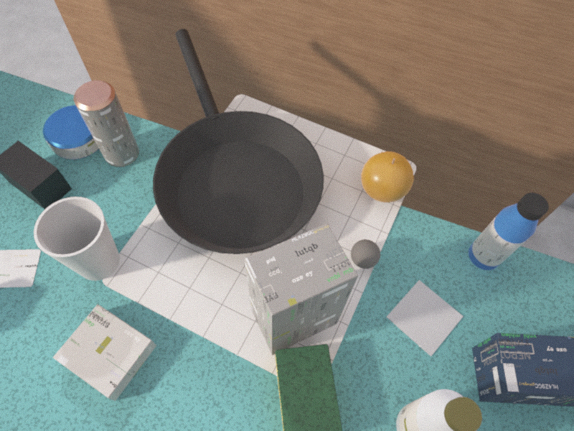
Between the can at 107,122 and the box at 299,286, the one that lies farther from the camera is the can.
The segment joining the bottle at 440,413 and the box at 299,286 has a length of 17.7 cm.
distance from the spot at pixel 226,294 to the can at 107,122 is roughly 28.0 cm
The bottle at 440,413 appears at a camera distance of 43.4 cm.
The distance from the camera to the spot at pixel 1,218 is 66.0 cm.
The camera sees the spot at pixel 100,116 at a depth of 60.4 cm.
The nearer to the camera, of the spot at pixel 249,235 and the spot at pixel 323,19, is the spot at pixel 249,235.
